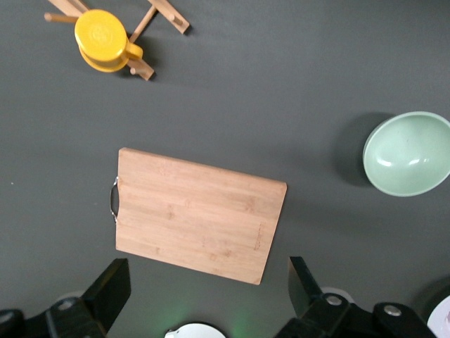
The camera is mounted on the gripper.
Q: Guess how far the board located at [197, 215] is from the lens. A rough figure will do.
A: 55 cm
Q: The yellow disc vs the green bowl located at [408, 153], closer to tool tip?
A: the yellow disc
Q: The gripper needs to line up with the board; what side-to-side move does that take? A rough figure will do.
A: 5 cm to the left
